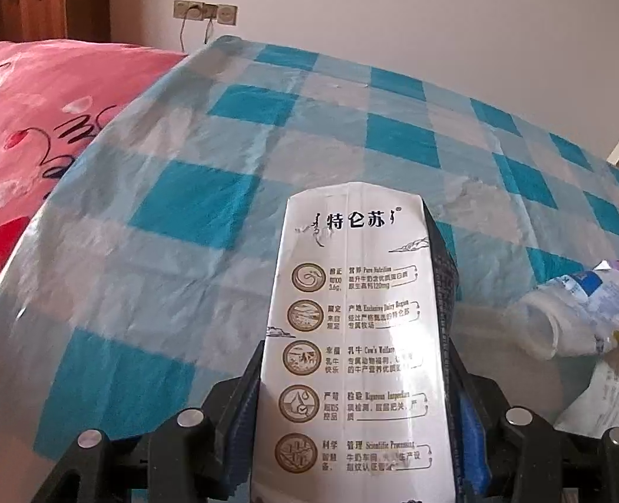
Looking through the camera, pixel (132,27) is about 141 centimeters away.
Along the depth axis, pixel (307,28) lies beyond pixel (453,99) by 90 centimeters.
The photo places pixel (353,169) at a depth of 22 centimeters.
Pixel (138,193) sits 17 centimeters from the camera.
